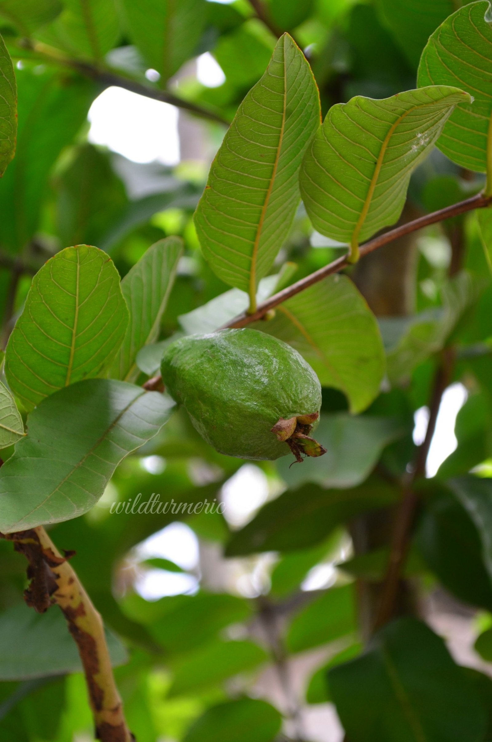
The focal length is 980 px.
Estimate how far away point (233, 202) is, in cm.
34.4
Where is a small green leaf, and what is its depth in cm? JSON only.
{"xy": [259, 172], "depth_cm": 33.6}
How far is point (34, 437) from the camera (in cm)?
32.9
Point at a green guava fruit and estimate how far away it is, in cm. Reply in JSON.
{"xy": [246, 393], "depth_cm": 32.5}
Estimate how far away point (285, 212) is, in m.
0.361
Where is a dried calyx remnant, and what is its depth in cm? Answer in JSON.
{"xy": [299, 435], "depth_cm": 32.6}
